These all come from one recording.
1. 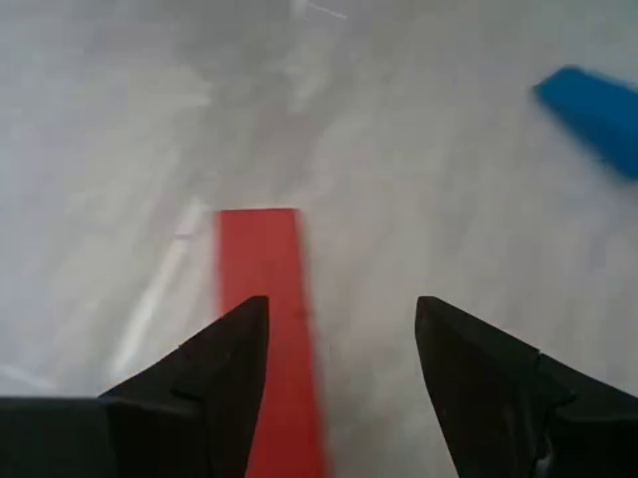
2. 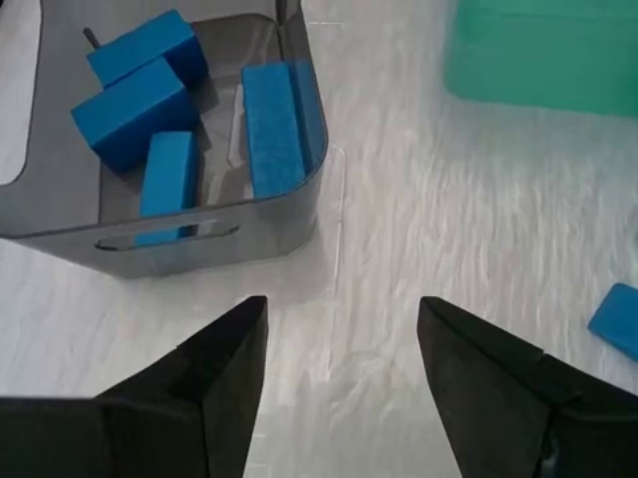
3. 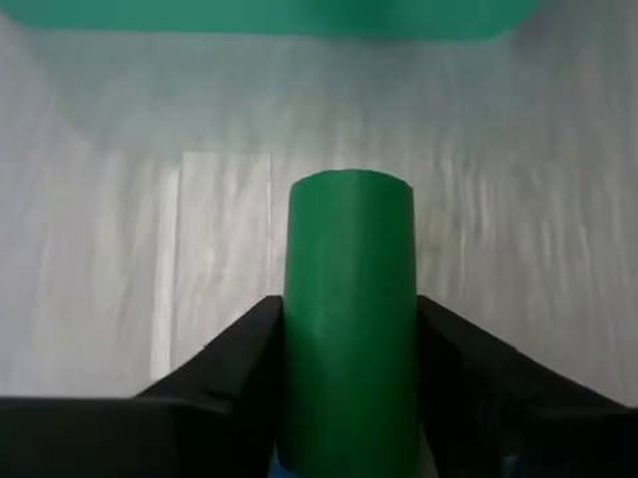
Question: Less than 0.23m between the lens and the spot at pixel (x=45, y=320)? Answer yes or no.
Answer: Yes

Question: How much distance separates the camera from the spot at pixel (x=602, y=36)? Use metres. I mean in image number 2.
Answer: 0.206m

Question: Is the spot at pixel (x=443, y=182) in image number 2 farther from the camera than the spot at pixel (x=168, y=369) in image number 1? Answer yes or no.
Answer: Yes

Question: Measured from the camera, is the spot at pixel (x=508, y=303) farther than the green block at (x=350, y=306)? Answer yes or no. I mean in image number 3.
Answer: Yes

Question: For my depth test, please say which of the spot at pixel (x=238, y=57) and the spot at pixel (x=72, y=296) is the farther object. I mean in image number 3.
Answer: The spot at pixel (x=238, y=57)

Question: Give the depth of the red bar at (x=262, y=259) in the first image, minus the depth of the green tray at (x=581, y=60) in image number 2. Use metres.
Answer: -0.079m

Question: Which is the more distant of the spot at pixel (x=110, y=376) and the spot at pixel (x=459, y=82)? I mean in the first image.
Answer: The spot at pixel (x=459, y=82)

